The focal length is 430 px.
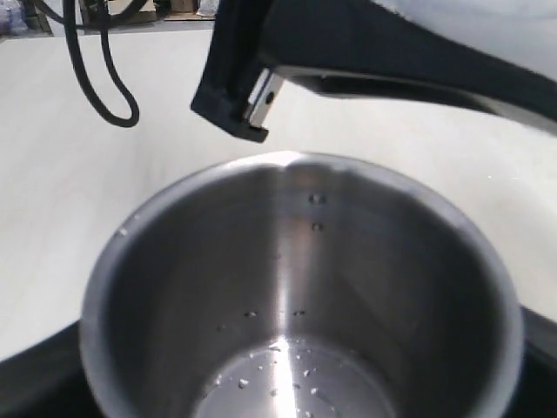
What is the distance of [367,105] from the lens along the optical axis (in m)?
0.361

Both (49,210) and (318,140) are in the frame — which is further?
(318,140)

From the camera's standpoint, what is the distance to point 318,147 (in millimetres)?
310

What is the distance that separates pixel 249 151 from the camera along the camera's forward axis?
1.011 feet

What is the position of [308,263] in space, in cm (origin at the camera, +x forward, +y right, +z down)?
(12.2, 0.9, 2.0)

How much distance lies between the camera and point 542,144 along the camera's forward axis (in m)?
0.308

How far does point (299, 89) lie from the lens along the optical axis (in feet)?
1.277

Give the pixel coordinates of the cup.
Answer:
(288, 288)

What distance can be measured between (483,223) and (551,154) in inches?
3.95

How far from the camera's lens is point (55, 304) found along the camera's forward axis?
20.3cm

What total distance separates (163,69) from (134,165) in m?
0.170

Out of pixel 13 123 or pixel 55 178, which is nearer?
pixel 55 178

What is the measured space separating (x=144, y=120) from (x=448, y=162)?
0.760ft

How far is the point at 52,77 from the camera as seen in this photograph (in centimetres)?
41.6

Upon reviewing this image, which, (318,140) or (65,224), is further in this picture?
(318,140)

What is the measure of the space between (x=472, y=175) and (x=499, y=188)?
1.9 cm

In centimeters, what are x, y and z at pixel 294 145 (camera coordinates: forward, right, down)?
(31.2, 1.2, -3.4)

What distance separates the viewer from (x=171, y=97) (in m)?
0.379
